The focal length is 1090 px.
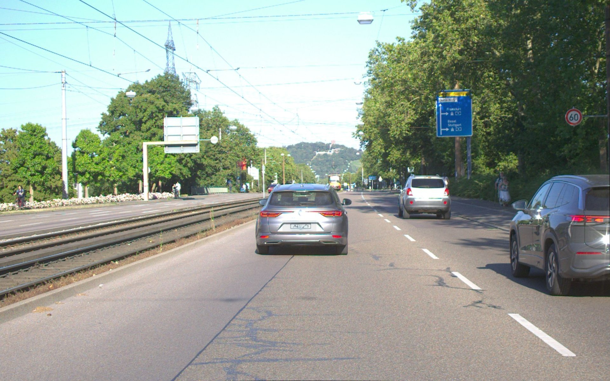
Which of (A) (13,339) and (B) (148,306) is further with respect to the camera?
(B) (148,306)

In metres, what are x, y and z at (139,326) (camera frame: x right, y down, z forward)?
(-1.68, 1.43, 11.22)

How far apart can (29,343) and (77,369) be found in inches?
54.1

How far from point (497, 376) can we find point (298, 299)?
18.9 ft

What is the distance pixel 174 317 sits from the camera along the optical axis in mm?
11994

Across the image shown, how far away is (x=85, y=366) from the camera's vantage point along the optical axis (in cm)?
876

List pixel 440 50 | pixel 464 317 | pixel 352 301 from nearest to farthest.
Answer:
pixel 464 317
pixel 352 301
pixel 440 50

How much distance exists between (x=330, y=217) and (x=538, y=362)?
444 inches

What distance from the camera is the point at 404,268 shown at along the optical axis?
1934cm

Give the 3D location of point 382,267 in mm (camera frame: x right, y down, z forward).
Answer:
(1425, 1438, 19522)

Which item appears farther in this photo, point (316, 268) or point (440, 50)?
point (440, 50)

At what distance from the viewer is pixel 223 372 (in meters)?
8.55

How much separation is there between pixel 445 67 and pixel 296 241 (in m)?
34.4

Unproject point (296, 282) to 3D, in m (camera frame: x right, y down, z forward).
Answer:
(-0.09, 1.42, 16.26)

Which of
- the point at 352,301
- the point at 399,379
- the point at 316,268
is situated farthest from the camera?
the point at 316,268

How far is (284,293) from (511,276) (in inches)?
198

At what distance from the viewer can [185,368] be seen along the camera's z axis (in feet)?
29.2

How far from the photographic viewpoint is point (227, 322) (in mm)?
11595

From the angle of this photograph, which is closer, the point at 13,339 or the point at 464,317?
the point at 13,339

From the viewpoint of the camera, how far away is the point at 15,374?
845 cm

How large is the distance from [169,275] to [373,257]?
5.93m

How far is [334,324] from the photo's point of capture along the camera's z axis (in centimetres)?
1147

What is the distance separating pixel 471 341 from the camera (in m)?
10.4
